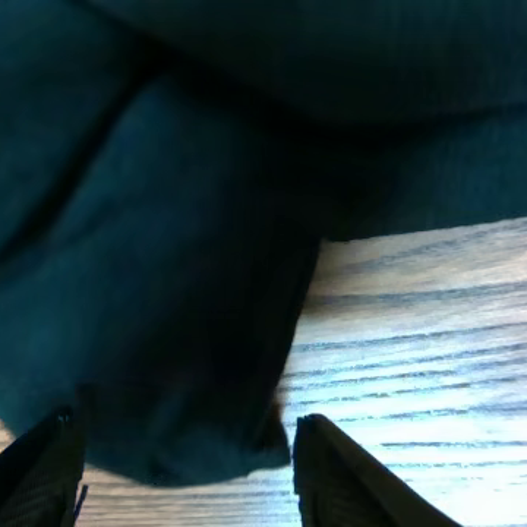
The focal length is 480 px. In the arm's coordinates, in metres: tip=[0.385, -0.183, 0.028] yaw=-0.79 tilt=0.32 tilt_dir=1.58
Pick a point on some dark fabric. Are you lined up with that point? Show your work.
Dark fabric: pixel (43, 182)
Going straight down, the gripper lands at: (210, 385)
Offset right in the picture ≈ -0.041 m
Offset up in the picture ≈ 0.047 m
Picture right, in the arm's axes = (cos(yaw), sin(yaw)) = (cos(-0.79), sin(-0.79)) = (0.704, -0.710)
Picture up, in the arm's axes = (-sin(yaw), cos(yaw)) = (0.710, 0.704)
Move = offset right × picture right + offset up × picture up = -0.041 × (0.704, -0.710) + 0.047 × (0.710, 0.704) = (0.005, 0.062) m
New position = tip + move = (0.385, -0.183) + (0.005, 0.062) = (0.390, -0.121) m
Length of the move = √(0.005² + 0.062²) = 0.062 m
Lined up (within 0.02 m)? 0.062 ≥ 0.02, so no
